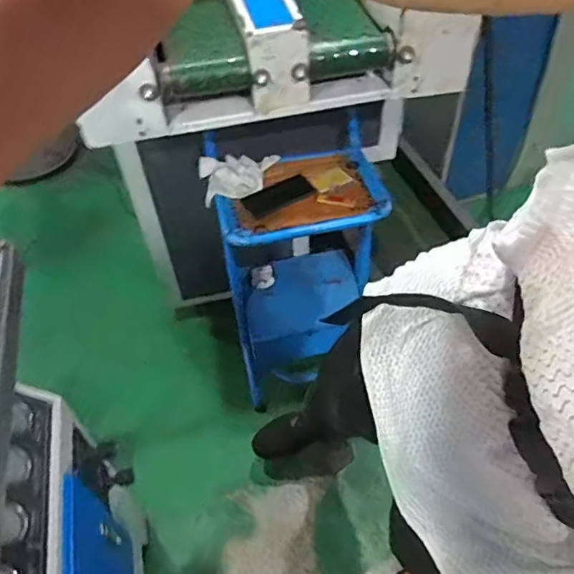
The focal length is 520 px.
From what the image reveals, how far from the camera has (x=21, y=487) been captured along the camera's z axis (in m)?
0.723

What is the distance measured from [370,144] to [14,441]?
3.573 feet

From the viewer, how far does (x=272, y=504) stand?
52.28 inches

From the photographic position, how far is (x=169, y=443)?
1634 millimetres

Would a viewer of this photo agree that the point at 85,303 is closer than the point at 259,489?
No

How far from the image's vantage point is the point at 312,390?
143.7cm

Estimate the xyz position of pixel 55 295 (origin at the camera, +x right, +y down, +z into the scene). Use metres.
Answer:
(-0.763, 0.030, 1.726)

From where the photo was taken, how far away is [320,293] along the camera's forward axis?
151.4 centimetres

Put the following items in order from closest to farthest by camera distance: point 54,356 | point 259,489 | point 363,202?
point 363,202 → point 259,489 → point 54,356

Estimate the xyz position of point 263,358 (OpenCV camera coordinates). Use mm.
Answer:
(-65, 202, 1467)

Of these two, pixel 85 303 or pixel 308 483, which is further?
pixel 85 303

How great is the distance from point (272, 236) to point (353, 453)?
2.146 feet

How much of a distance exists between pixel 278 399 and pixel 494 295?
3.622ft

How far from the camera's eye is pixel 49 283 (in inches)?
68.23

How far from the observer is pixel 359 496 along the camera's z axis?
4.390 feet

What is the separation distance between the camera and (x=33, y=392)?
848mm

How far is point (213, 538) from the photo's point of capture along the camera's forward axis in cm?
133.0

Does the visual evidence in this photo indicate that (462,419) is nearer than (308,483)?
Yes

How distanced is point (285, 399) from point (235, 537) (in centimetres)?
36.7

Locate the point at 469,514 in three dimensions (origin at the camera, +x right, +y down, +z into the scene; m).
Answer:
(0.152, 0.190, 0.436)

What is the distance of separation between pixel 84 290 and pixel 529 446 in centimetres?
166.5

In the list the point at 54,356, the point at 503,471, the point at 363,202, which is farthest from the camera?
the point at 54,356

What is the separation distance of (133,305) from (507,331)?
162.1cm
